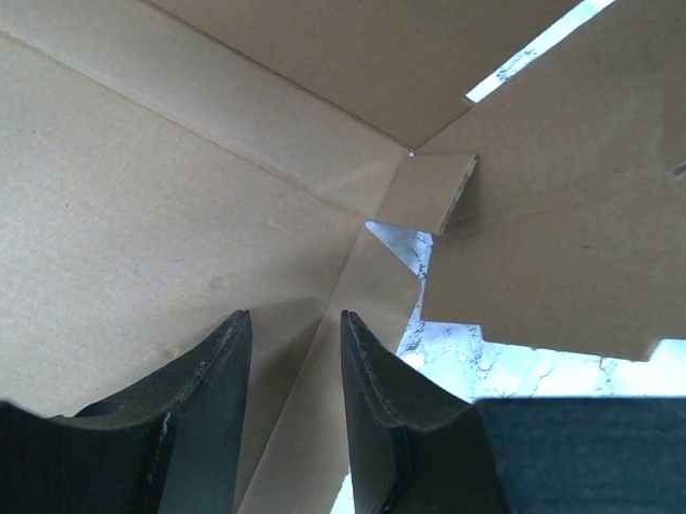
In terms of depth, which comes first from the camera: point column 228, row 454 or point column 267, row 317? point column 228, row 454
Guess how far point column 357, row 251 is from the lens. about 167 mm
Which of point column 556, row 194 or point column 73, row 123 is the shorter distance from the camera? point column 556, row 194
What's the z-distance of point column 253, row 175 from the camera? about 159 mm
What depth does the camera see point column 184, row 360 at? about 98 mm
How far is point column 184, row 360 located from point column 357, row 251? about 83 mm
